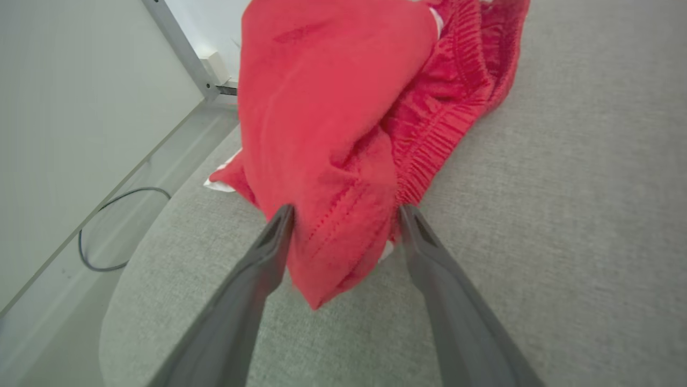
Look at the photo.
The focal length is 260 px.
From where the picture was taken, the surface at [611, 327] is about 8.4 cm away.
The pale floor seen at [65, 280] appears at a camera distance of 55.0 cm.
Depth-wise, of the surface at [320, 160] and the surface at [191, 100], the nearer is the surface at [320, 160].
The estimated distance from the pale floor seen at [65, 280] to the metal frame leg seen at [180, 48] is 60.3 cm.
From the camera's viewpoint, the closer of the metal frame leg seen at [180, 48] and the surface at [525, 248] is the surface at [525, 248].
